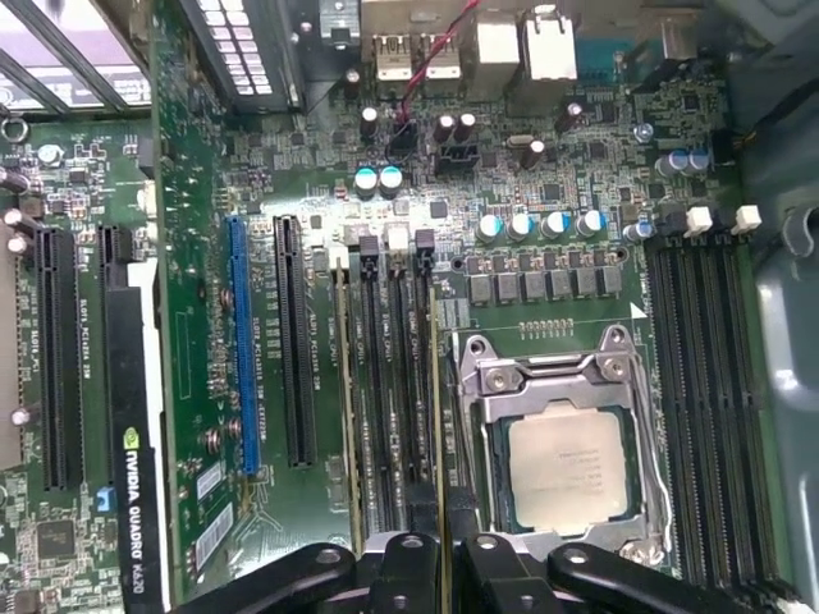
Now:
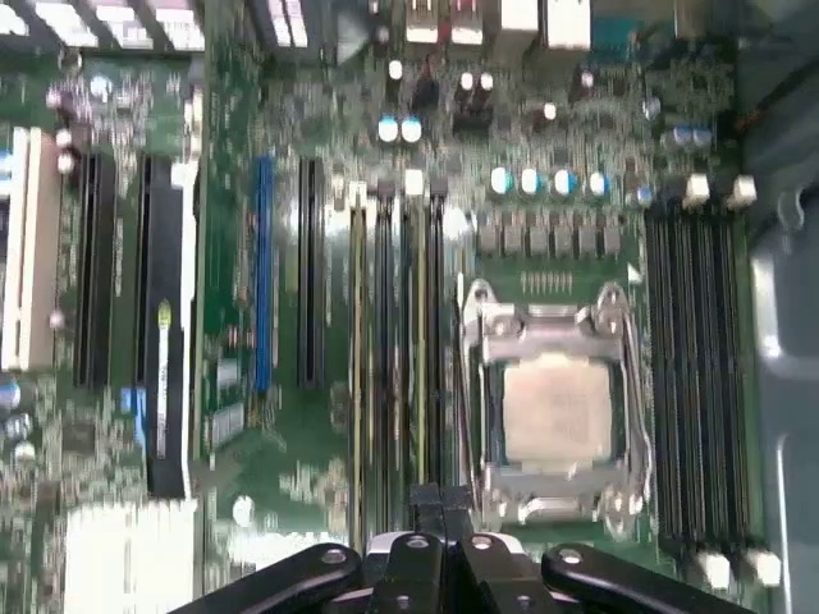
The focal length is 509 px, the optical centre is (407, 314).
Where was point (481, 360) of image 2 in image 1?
[483, 418]
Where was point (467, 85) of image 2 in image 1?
[447, 124]
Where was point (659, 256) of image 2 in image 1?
[663, 290]
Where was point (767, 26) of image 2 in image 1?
[763, 45]
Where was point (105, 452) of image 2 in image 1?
[86, 553]
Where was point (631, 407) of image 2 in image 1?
[644, 454]
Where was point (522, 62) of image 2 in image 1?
[504, 93]
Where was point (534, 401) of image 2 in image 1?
[542, 458]
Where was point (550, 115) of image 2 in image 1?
[538, 148]
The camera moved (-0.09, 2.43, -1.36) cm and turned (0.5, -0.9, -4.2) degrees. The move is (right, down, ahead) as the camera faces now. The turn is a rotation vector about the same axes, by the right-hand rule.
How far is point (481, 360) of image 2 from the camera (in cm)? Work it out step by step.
In image 1: (483, 418)
Lens distortion: small
With the camera's turn undone = (483, 418) rotated by (-0.5, 0.9, 4.2) degrees = (483, 428)
Parallax in y = 428 − 360 = 68 px
Pixels from centre = 428 − 314 = 114 px
Depth = (focal length × move down − pixels from centre × move ahead) ÷ parallax = (509 × 2.43 − 114 × (-1.36)) ÷ 68 = (1236.87 − (-155.04)) ÷ 68 = 1391.91 ÷ 68 = 20.5 cm
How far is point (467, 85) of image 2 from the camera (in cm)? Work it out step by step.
In image 1: (447, 124)
Lens distortion: small
With the camera's turn undone = (447, 124) rotated by (-0.5, 0.9, 4.2) degrees = (469, 132)
Parallax in y = 132 − 85 = 47 px
Pixels from centre = 132 − 314 = -182 px
Depth = (focal length × move down − pixels from centre × move ahead) ÷ parallax = (509 × 2.43 − (-182) × (-1.36)) ÷ 47 = (1236.87 − 247.52) ÷ 47 = 989.35 ÷ 47 = 21.1 cm
